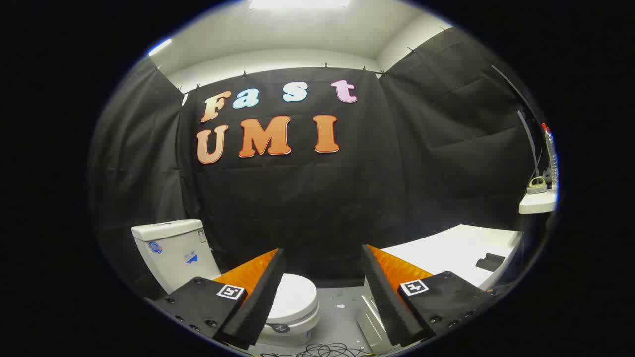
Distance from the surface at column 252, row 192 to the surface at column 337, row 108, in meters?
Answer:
Approximately 1.002 meters.
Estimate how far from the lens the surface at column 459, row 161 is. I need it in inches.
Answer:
Approximately 27.3 inches.
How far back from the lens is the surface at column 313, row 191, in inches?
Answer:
Approximately 45.6 inches.
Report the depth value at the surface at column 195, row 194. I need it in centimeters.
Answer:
Approximately 112.4 centimeters.
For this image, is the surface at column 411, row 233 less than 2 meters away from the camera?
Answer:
Yes.
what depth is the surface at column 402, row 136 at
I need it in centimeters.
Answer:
Approximately 109.4 centimeters.
